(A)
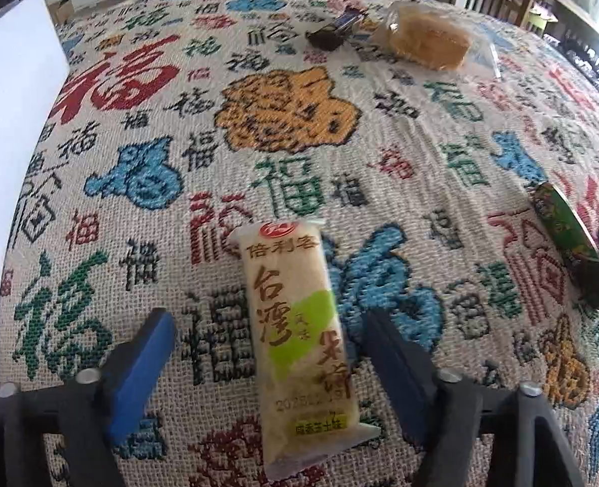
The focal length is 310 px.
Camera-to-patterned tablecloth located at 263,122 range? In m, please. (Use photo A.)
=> 0.176 m.
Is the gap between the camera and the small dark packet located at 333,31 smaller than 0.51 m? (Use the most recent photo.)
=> Yes.
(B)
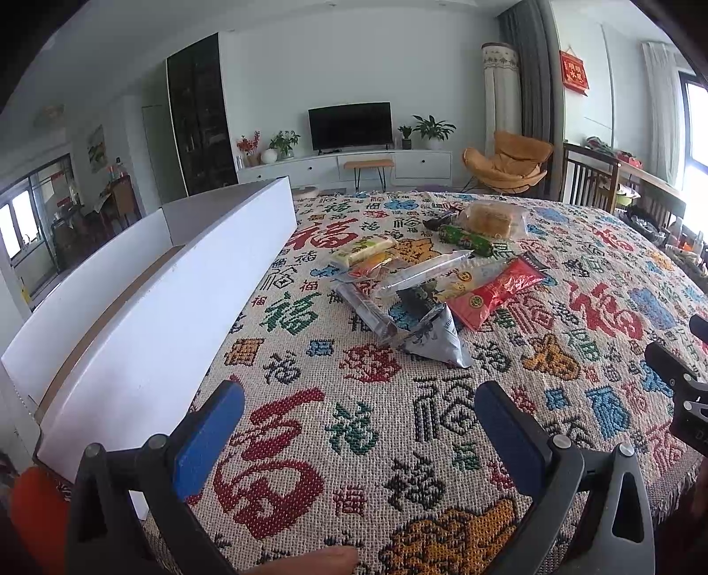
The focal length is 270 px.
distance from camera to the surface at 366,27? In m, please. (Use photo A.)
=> 0.269 m.
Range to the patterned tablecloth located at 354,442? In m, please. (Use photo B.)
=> 0.165 m.
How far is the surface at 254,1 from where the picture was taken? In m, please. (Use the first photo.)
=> 0.294 m.
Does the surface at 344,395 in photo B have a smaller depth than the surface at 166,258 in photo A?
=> No.
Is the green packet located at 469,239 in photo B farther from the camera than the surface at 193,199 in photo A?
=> Yes.
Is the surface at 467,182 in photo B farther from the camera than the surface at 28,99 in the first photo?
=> Yes.
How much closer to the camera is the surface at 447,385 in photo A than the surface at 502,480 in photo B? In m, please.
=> 0.059 m.
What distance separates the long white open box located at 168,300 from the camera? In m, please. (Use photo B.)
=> 0.170 m.
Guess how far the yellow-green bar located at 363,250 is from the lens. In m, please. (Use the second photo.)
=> 0.353 m.
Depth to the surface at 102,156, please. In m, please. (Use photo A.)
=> 0.156 m.
